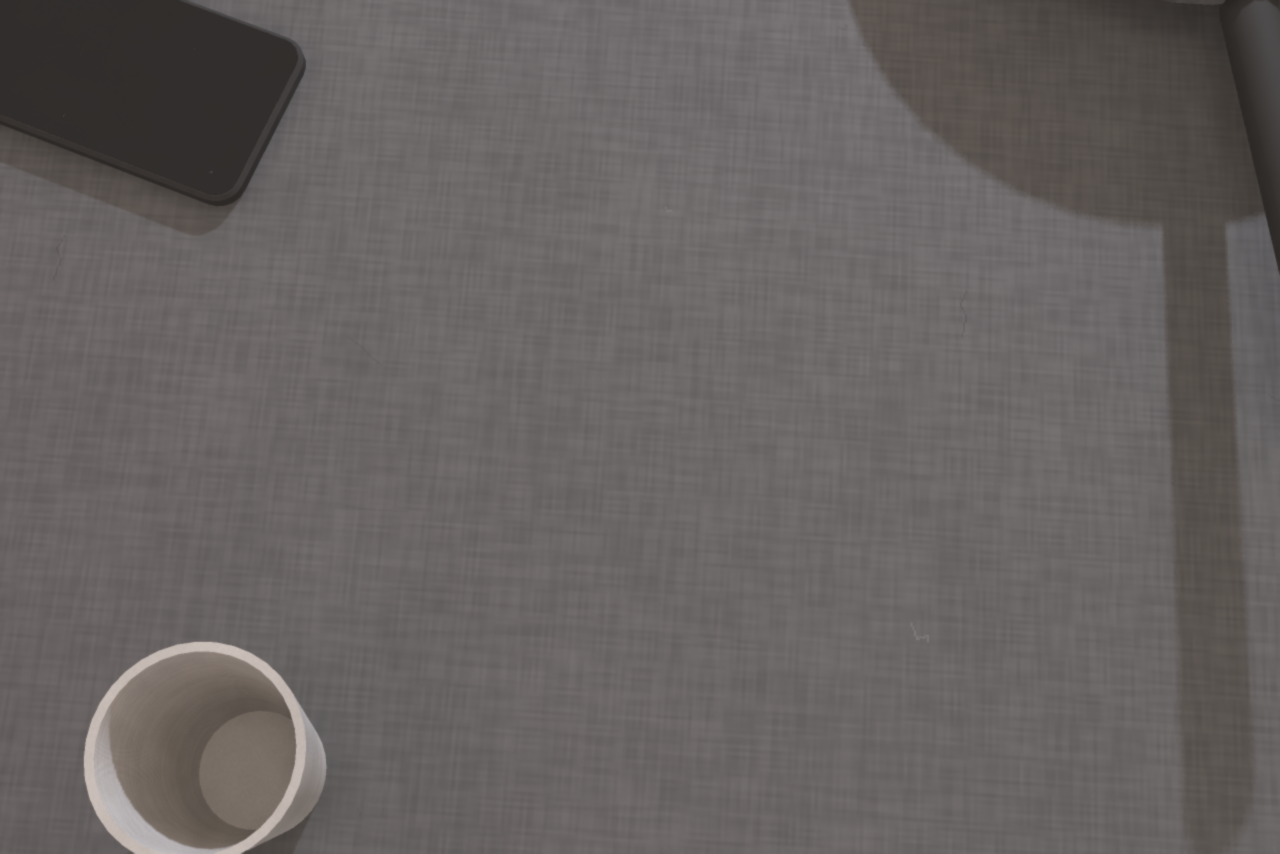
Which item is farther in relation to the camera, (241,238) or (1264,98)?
(241,238)

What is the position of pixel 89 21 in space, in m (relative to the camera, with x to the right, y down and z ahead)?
(-0.223, -0.164, 0.654)

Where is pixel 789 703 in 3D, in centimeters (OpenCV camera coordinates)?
(5.5, 10.1, 58.9)

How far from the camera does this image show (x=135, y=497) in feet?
1.999

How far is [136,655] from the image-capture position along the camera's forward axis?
1.947 feet

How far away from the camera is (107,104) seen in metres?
0.644

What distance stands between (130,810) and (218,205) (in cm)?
24.6

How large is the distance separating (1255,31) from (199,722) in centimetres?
46.5

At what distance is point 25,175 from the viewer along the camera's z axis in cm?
64.5

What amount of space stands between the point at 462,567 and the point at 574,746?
78 mm

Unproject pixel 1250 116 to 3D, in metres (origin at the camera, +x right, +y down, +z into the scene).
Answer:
(0.228, -0.116, 0.602)

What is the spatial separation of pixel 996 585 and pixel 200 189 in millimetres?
343

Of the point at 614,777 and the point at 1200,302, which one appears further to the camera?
the point at 1200,302

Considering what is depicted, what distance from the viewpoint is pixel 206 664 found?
52.0 centimetres

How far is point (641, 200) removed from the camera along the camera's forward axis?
642 millimetres

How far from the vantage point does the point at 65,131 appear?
2.102ft

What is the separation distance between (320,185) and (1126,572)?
346 millimetres

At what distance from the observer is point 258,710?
58.3 cm

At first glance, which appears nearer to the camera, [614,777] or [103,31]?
[614,777]

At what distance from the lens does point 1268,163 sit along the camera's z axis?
58.9 cm

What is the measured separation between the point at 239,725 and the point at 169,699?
53 mm
